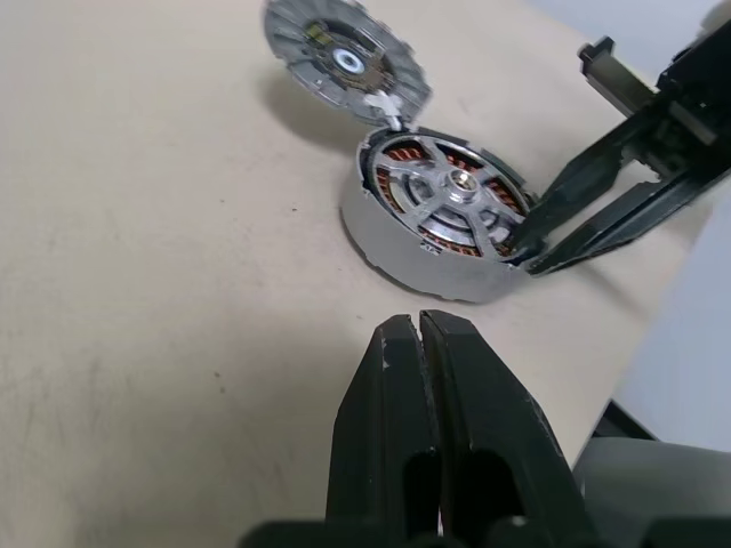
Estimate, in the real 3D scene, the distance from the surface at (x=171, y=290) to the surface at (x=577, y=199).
15.5cm
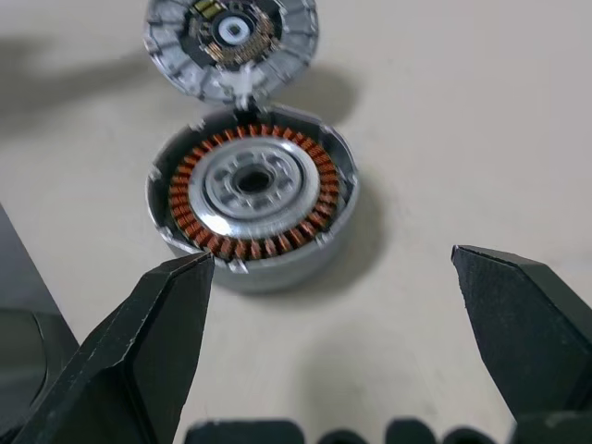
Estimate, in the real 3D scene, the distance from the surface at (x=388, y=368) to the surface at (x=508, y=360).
6.6cm
